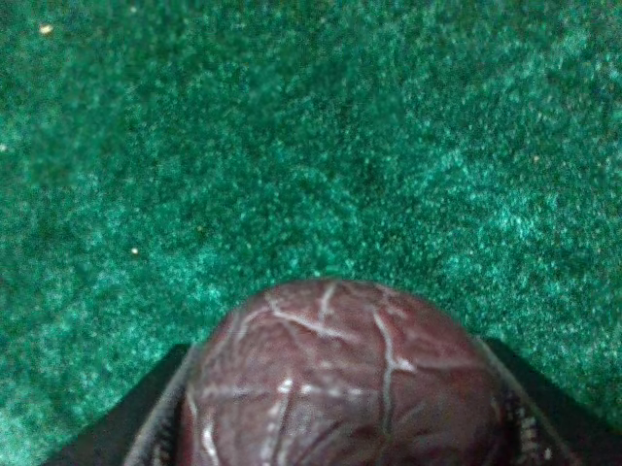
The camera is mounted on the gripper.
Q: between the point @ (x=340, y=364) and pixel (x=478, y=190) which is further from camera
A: pixel (x=478, y=190)
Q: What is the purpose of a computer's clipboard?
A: It temporarily holds copied or cut data so that it can be pasted elsewhere.
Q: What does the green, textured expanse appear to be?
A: A carpet-like or fabric surface
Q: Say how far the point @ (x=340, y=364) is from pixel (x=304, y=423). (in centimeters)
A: 0.9 centimetres
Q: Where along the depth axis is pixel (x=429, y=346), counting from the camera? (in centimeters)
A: 8.6 centimetres
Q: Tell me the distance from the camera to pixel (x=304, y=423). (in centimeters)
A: 7.7 centimetres
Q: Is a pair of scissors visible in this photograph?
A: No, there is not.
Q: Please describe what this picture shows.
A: The picture shows a rounded, dark reddish-brown object with a wrinkled, glossy surface at the bottom edge, with dark parts on either side of it, against a green, carpet-like surface.
